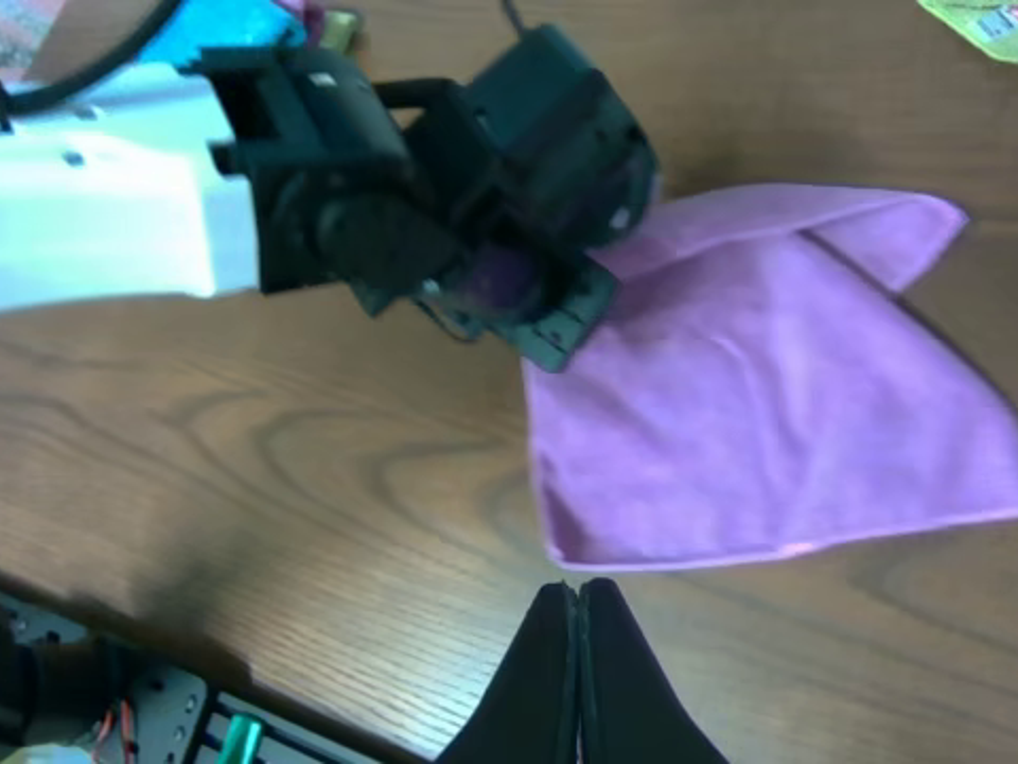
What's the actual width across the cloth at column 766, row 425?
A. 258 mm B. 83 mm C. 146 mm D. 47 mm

A

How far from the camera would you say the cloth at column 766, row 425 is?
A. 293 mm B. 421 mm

B

